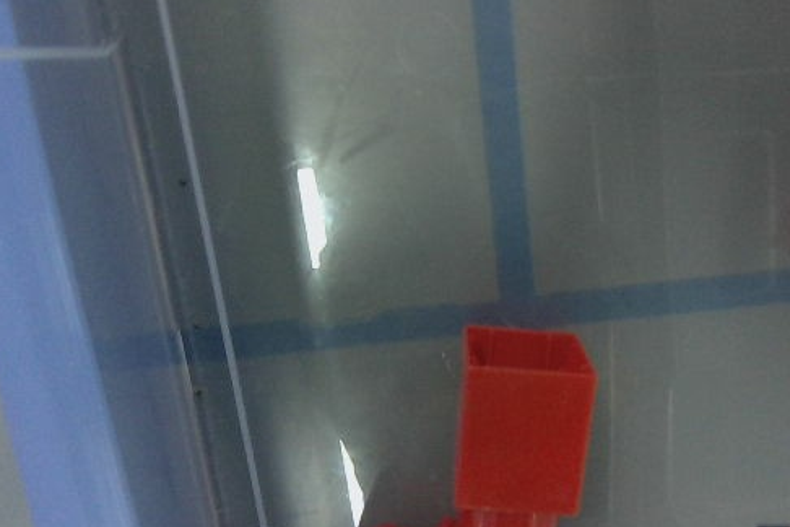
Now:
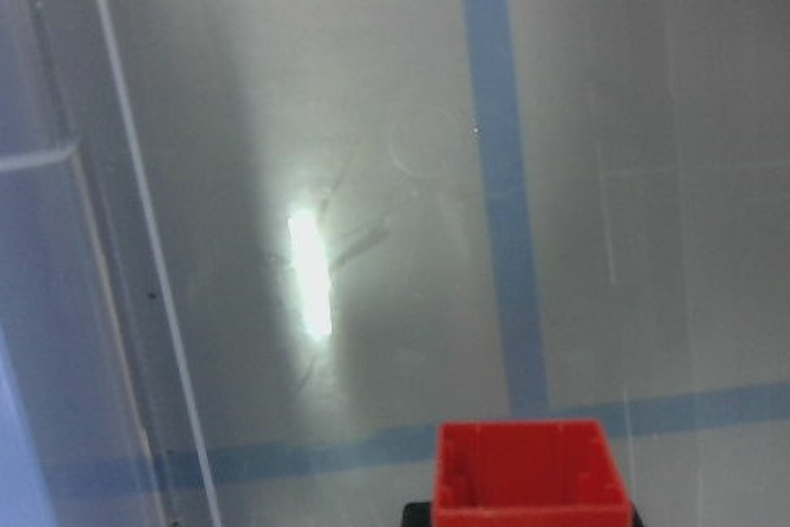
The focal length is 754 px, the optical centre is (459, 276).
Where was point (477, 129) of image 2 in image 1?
[475, 35]
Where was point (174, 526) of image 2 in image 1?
[199, 394]
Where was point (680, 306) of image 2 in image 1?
[655, 201]
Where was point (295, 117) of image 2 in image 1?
[312, 22]
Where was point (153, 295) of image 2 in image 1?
[184, 182]
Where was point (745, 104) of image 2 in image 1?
[716, 16]
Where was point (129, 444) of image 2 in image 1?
[160, 317]
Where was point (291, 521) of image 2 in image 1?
[304, 392]
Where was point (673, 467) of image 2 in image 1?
[647, 350]
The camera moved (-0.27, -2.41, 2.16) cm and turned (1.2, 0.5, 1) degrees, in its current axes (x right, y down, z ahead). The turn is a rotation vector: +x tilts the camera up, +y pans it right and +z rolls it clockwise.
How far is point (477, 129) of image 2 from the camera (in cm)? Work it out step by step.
Same point in image 1: (475, 35)
Lens distortion: small
Corrected for the turn = (475, 35) rotated by (-1.2, -0.5, -1) degrees = (464, 52)
Disparity in y = 52 - 129 = -77 px
Pixels from centre = 52 - 276 = -224 px
Depth = (focal length × move down - pixels from centre × move ahead) / disparity = (754 × (-2.41) - (-224) × 2.16) / (-77) = (-1817.14 - (-483.84)) / (-77) = -1333.3 / (-77) = 17.3 cm
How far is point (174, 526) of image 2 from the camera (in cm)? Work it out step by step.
Same point in image 1: (199, 394)
Lens distortion: small
Corrected for the turn = (199, 394) rotated by (-1.2, -0.5, -1) degrees = (193, 415)
Disparity in y = 415 - 526 = -111 px
Pixels from centre = 415 - 276 = 139 px
Depth = (focal length × move down - pixels from centre × move ahead) / disparity = (754 × (-2.41) - 139 × 2.16) / (-111) = (-1817.14 - 300.24) / (-111) = -2117.38 / (-111) = 19.1 cm
